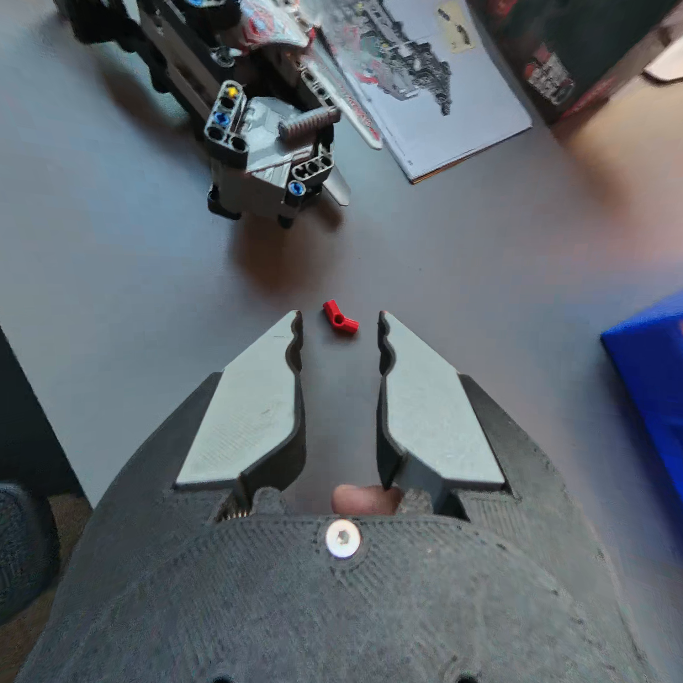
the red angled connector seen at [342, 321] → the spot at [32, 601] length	0.22 metres
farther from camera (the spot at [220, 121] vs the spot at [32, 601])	the spot at [32, 601]
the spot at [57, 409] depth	0.13 metres
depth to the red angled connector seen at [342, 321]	0.16 metres
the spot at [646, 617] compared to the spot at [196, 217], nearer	the spot at [196, 217]
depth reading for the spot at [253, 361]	0.10 metres
